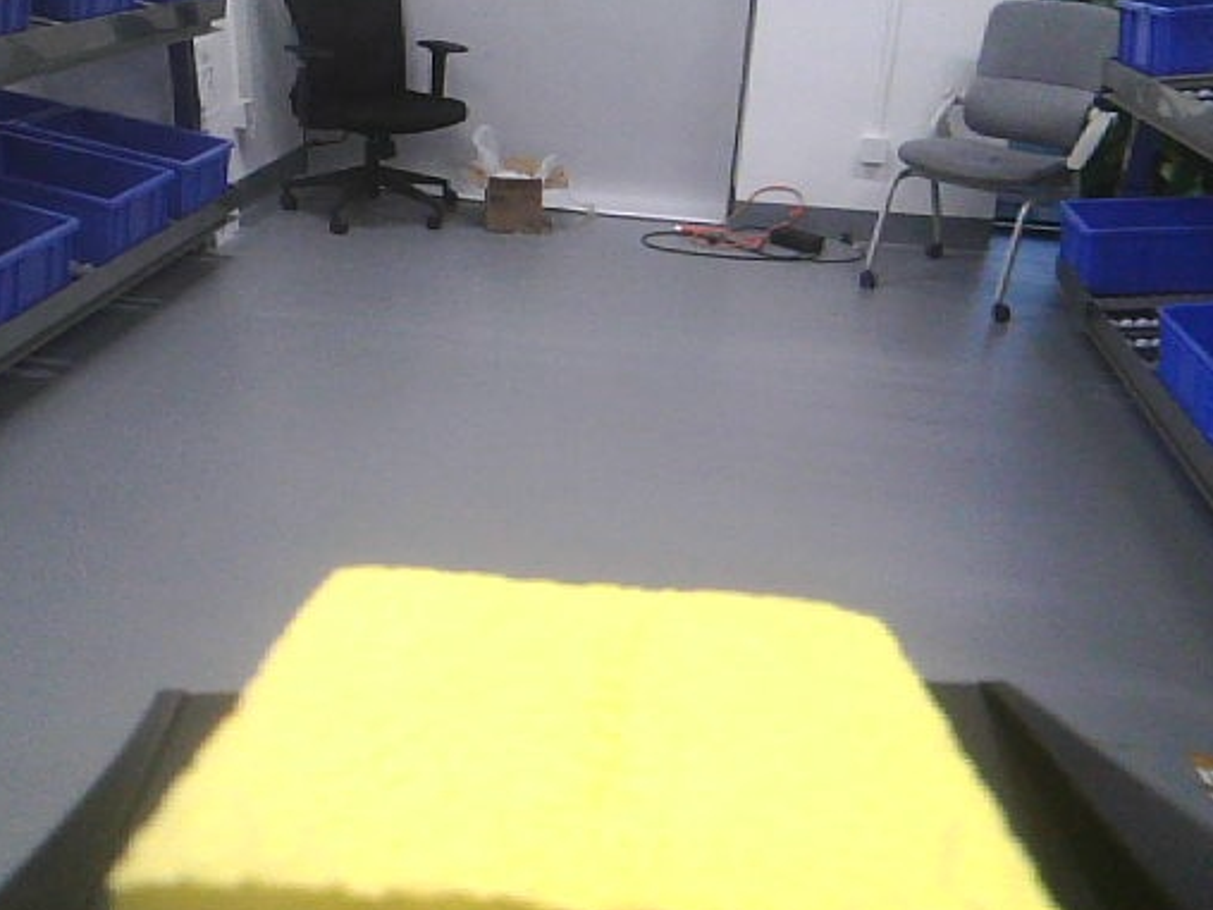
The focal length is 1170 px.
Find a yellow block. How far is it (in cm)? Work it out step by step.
Location: (598, 832)
Edges: (156, 812), (1001, 812)
Apparent span = 1001 - 156 = 845 px
Physical span: about 5.9 cm
Depth = focal length * physical span / apparent span = 1170 * 5.9 / 845 = 8.2 cm
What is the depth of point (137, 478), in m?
2.28
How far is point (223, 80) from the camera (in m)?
3.83
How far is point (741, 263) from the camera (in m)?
3.83
